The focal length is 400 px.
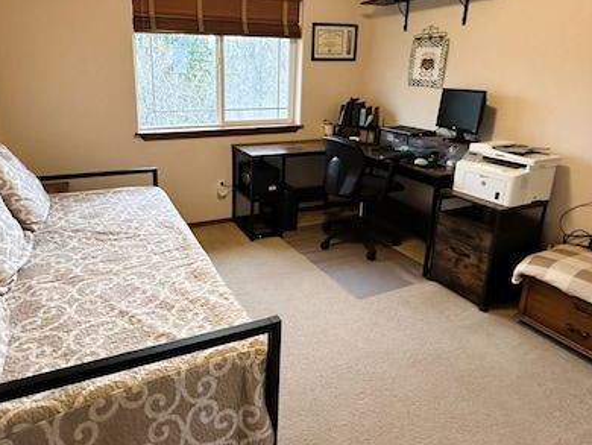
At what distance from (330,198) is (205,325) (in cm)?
303

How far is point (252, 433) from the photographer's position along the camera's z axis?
1278 mm

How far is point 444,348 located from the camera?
2295 mm

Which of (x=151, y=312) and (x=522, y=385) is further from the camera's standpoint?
(x=522, y=385)

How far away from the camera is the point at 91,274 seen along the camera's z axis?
168 centimetres

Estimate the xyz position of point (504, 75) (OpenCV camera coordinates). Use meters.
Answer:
(1.44, -1.05, 2.89)

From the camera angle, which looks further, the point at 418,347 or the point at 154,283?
the point at 418,347

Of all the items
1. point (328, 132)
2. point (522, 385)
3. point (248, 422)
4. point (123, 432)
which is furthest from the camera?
point (328, 132)

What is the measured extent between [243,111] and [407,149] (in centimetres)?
150

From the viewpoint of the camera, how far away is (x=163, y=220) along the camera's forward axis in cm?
228

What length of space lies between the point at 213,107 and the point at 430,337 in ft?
8.19

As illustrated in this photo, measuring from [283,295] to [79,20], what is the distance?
98.2 inches

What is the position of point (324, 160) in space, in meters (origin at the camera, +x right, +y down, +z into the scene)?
(0.26, -0.65, 4.06)

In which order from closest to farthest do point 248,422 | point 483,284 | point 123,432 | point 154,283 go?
point 123,432
point 248,422
point 154,283
point 483,284

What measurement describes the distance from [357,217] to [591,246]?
5.06 ft

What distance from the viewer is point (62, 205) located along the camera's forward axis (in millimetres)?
2430

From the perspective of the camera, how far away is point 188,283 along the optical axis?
1.65 m

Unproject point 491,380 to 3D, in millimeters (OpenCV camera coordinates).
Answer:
(899, 725, 2109)

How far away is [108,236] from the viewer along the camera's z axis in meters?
2.05

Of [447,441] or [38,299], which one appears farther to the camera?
[447,441]

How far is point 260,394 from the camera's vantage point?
4.16 ft

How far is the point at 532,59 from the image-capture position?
271cm

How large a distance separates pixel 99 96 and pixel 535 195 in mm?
3126
